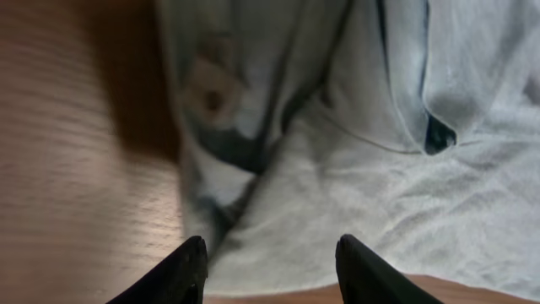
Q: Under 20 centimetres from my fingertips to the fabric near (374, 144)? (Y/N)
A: Y
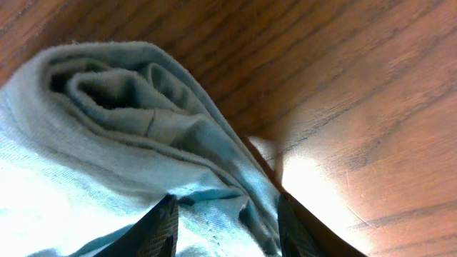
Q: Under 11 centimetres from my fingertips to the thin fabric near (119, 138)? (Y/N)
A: Y
